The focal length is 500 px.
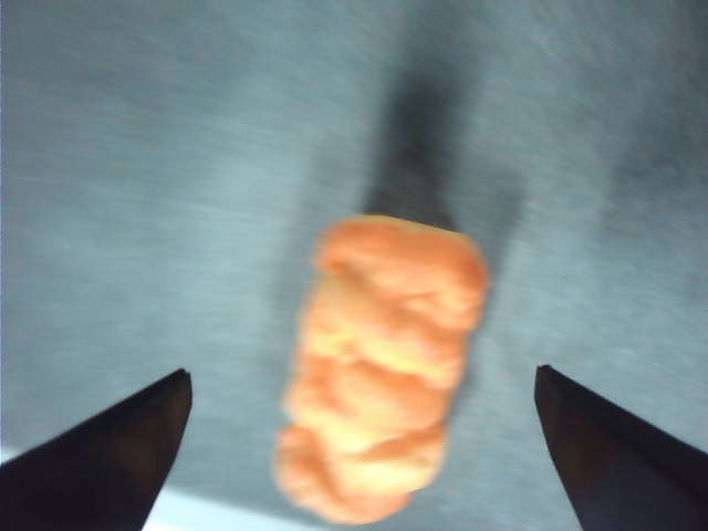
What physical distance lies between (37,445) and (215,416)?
9.8cm

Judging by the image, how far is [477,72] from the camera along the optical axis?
167mm

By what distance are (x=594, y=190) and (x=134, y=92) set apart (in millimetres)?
171

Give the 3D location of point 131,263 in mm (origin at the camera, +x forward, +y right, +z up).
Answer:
(208, -96, 0)

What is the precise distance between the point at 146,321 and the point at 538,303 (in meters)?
0.159

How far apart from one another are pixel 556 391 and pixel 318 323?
2.95 inches

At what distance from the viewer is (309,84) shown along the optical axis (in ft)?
0.585

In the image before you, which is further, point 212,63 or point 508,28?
point 212,63

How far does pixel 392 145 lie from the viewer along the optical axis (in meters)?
0.178

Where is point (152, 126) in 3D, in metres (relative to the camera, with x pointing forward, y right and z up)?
(0.193, -0.081, 0.053)

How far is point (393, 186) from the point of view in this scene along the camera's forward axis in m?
0.181

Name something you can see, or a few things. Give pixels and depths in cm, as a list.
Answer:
- bread (382,365): 14.8 cm

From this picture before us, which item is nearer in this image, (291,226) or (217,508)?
(291,226)

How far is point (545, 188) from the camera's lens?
0.562ft

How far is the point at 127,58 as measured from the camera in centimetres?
18.9

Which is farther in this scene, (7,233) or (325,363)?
(7,233)

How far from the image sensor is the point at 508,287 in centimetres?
18.1

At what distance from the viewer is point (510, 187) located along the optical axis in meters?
0.173
